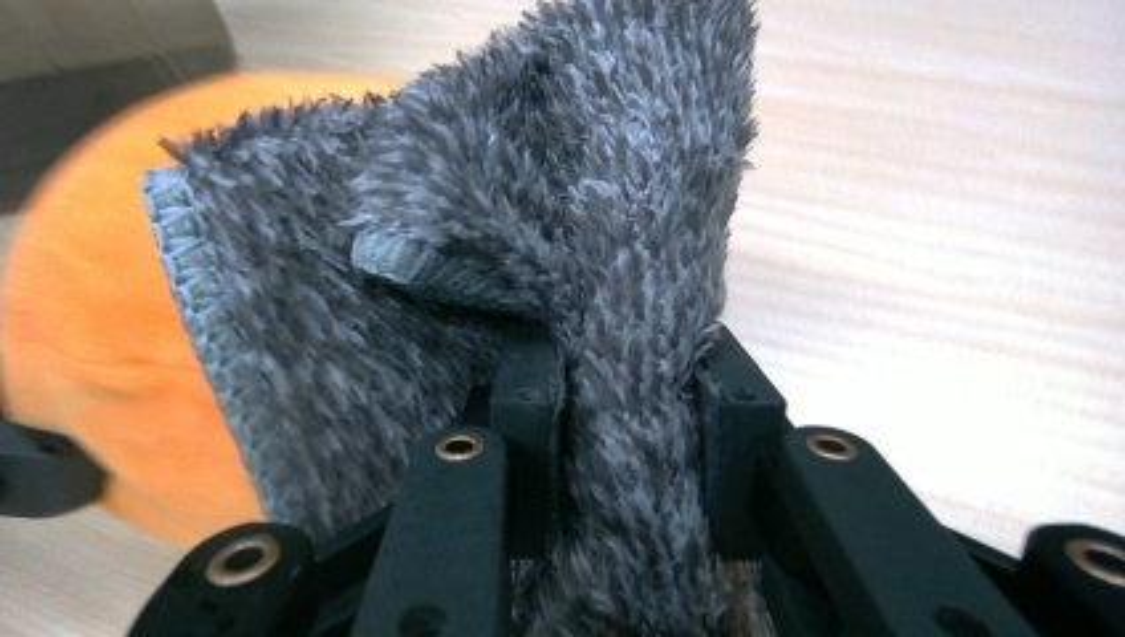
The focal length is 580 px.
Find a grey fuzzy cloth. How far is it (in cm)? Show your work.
Location: (380, 226)
Edges: (184, 319), (715, 316)
Apparent span = √((715 - 184)² + (319 - 316)²) = 531 px
Physical span ≈ 8.2 cm
Depth = focal length × physical span / apparent span = 580 × 8.2 / 531 = 9.0 cm
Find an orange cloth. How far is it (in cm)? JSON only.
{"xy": [104, 380], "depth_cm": 12.3}
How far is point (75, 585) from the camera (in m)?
0.171
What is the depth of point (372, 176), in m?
0.090
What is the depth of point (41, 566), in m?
0.175
